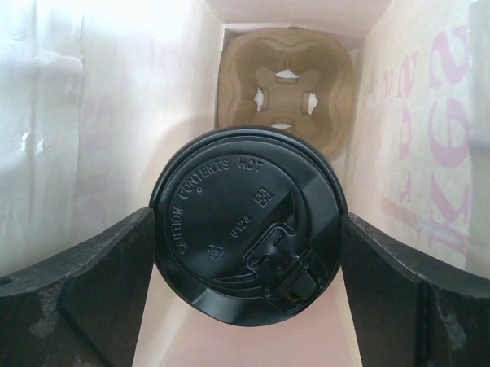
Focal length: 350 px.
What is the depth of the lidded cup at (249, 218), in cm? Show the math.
Real size ≈ 8.1 cm
Edges: (240, 127), (260, 325)
Size in pixels = √((260 − 240)² + (325 − 127)²) = 199 px
Distance from the camera = focal length × real size / size in pixels = 350 × 8.1 / 199 = 14.2 cm
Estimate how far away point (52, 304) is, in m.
0.070
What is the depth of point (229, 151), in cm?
14.0
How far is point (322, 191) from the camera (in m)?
0.139
